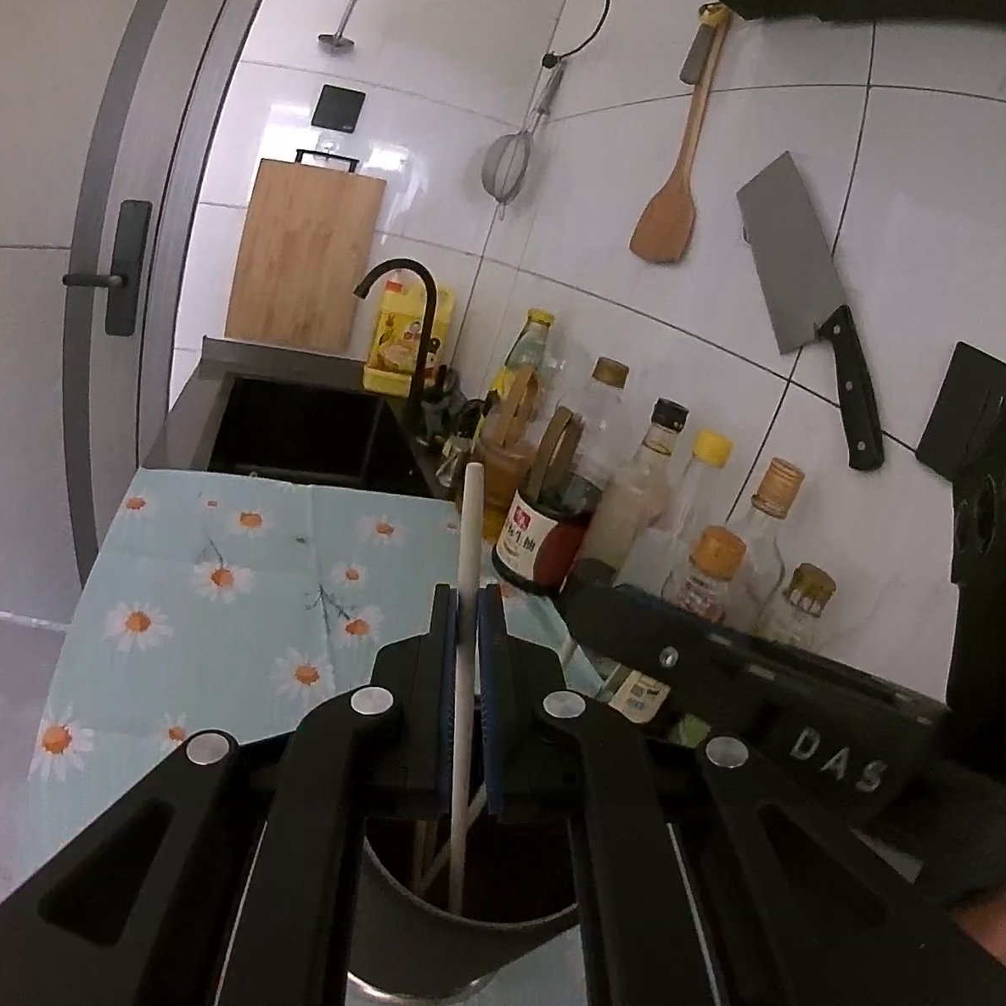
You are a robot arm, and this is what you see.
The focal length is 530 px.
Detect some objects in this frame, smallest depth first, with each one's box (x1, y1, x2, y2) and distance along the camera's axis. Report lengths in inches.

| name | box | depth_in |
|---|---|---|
| glass bottle | [726, 458, 805, 632] | 13.2 |
| cleaver knife | [738, 152, 884, 471] | 13.8 |
| glass bottle | [615, 430, 733, 595] | 17.0 |
| glass bottle | [578, 398, 688, 570] | 18.3 |
| wooden spatula | [629, 3, 730, 264] | 20.7 |
| glass bottle | [492, 357, 631, 595] | 20.9 |
| glass bottle | [475, 363, 541, 542] | 24.4 |
| glass bottle | [489, 309, 554, 399] | 27.3 |
| wooden cutting board | [225, 159, 385, 353] | 35.9 |
| black sink | [208, 377, 434, 497] | 39.6 |
| yellow package | [363, 278, 454, 396] | 39.9 |

